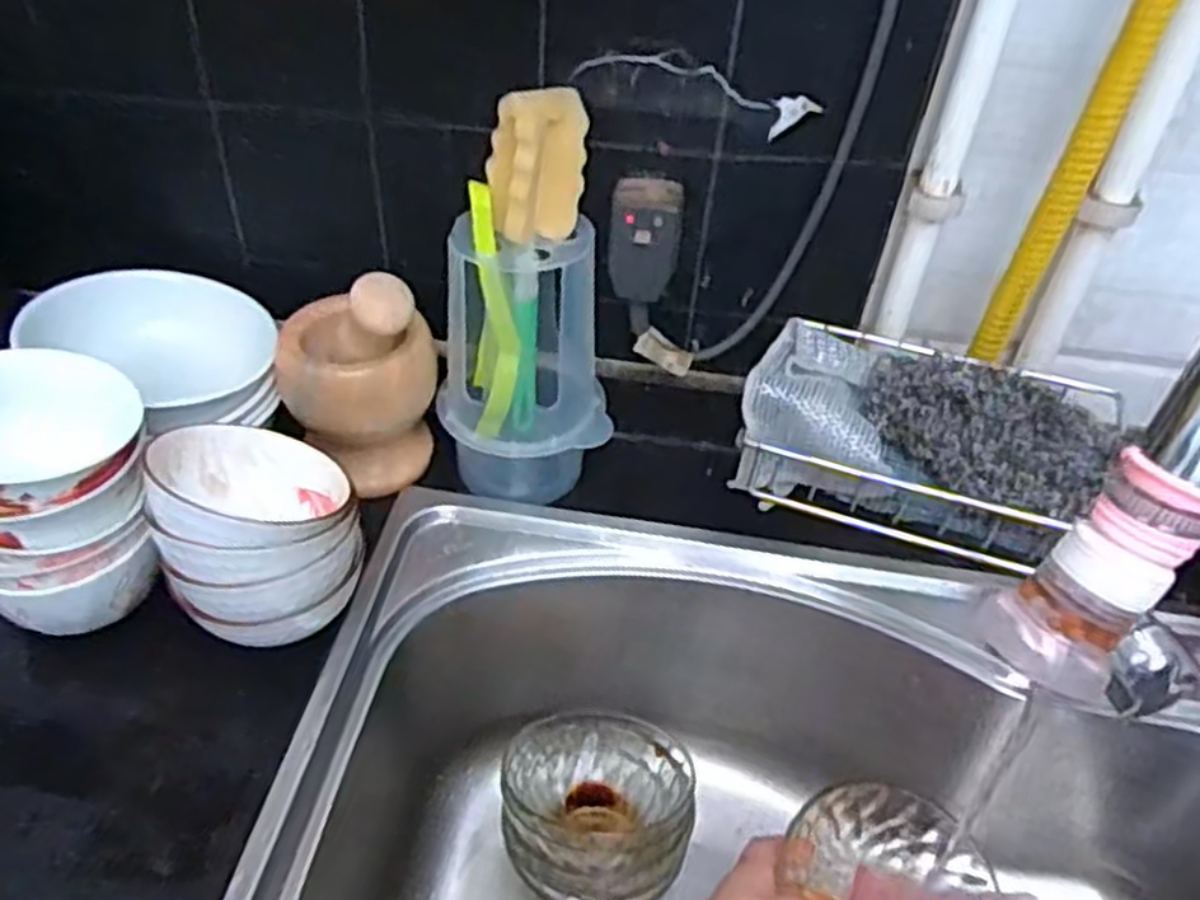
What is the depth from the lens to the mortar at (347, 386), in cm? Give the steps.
Opposite edges: (364, 273), (364, 499)
Actual span across the view ≈ 15.2 cm
Apparent span = 499 - 273 = 226 px
Focal length ≈ 940 px
Depth = focal length * actual span / apparent span = 940 * 15.2 / 226 = 63.2 cm
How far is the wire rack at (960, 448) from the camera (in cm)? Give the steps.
Opposite edges: (740, 398), (1100, 490)
Actual span across the view ≈ 18.9 cm
Apparent span = sqrt((1100 - 740)^2 + (490 - 398)^2) = 372 px
Depth = focal length * actual span / apparent span = 940 * 18.9 / 372 = 47.8 cm
